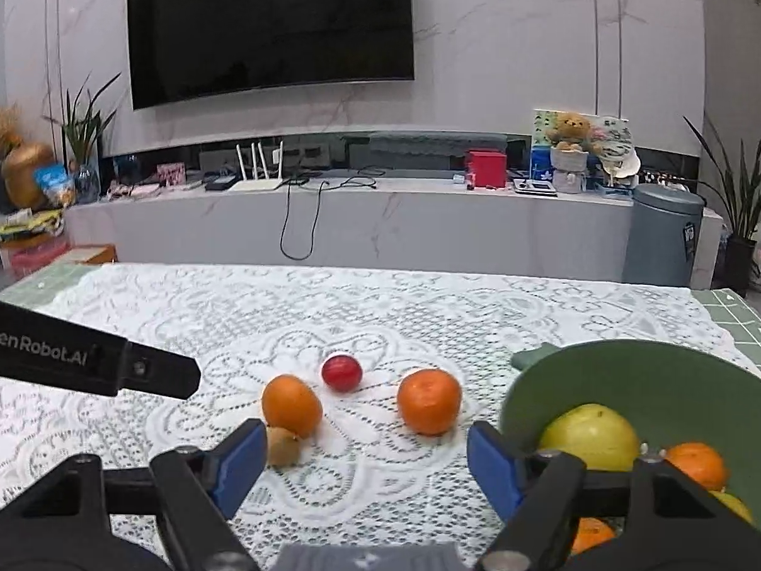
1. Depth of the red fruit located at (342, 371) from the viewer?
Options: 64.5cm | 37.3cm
37.3cm
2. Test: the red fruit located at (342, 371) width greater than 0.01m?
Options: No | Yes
Yes
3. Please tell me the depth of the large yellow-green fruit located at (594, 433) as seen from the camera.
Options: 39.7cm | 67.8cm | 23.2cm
23.2cm
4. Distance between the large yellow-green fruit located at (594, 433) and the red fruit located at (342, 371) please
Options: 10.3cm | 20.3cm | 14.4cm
20.3cm
